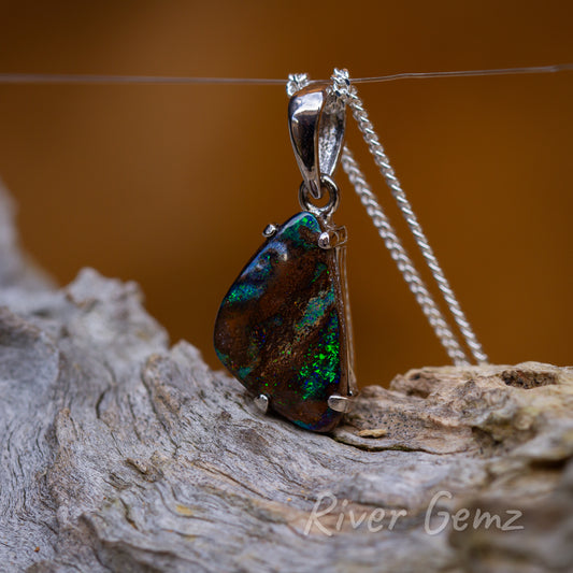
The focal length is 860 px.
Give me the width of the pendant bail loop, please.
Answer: 0.5 centimeters
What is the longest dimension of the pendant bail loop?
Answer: 1.0 centimeters
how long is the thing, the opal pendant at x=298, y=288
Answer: 2.9 centimeters
